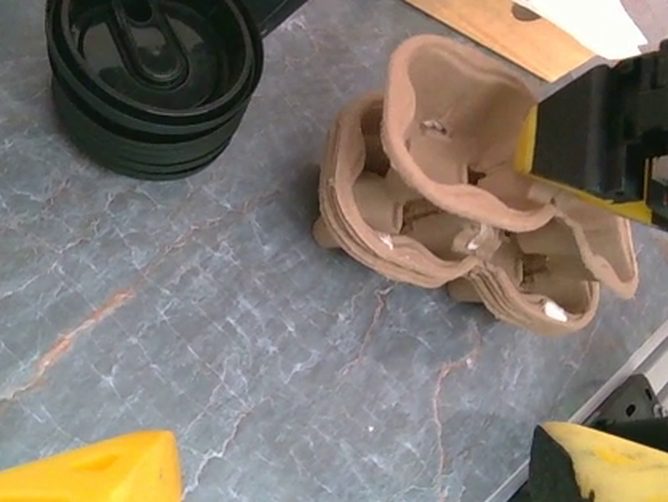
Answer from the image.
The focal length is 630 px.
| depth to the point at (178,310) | 0.309 m |
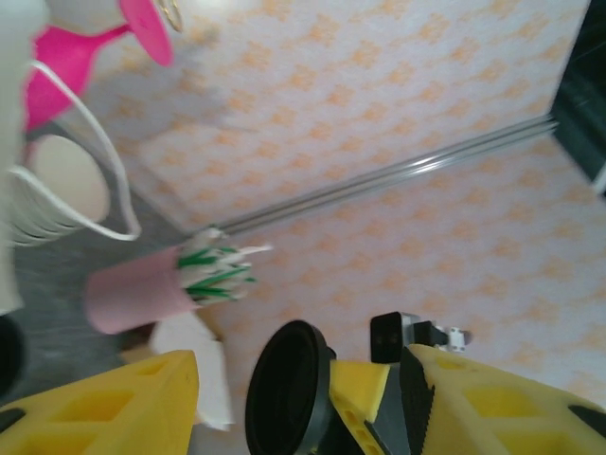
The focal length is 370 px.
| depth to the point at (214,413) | 0.677 m |
